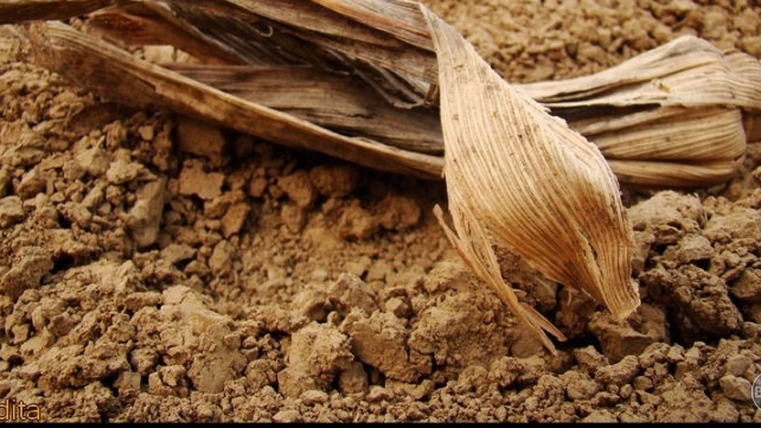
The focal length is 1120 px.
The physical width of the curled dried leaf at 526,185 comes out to 47 mm.
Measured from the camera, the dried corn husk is 364 mm away.
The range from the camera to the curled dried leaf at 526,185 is 303 mm.
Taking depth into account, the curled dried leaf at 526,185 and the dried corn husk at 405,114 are 72 mm apart.
